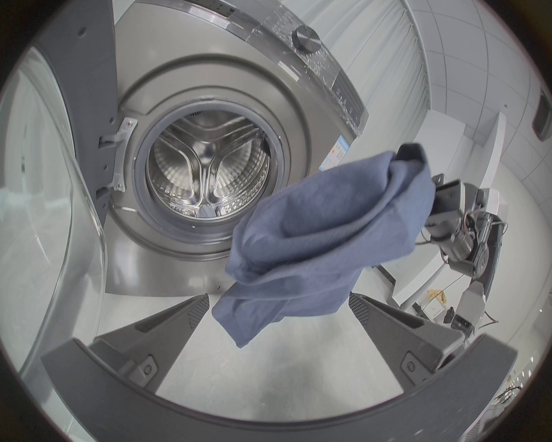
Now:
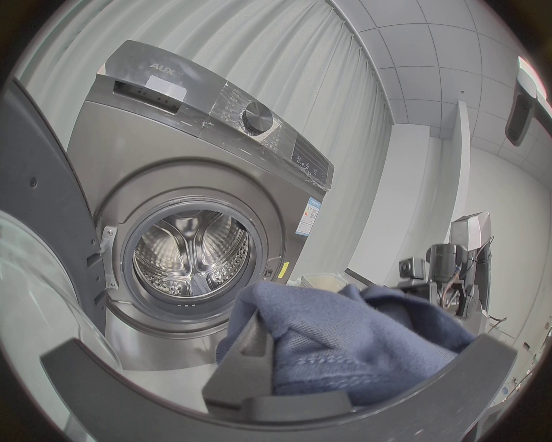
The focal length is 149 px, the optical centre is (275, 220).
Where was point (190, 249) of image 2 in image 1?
[204, 178]
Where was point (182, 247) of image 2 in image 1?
[196, 174]
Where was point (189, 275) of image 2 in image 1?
[198, 205]
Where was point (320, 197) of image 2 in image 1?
[349, 140]
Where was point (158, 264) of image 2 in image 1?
[168, 190]
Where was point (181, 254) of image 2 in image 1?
[194, 181]
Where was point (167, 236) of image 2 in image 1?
[182, 161]
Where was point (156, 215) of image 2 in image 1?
[183, 108]
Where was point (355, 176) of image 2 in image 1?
[380, 147]
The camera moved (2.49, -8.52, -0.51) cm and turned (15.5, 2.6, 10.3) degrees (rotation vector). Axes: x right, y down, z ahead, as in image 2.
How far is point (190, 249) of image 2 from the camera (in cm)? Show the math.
Match in image 1: (204, 178)
Lens distortion: too large to triangulate
Depth by eye ≈ 54.3 cm
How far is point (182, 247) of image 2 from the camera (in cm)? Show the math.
Match in image 1: (196, 174)
Lens distortion: too large to triangulate
Depth by eye ≈ 52.2 cm
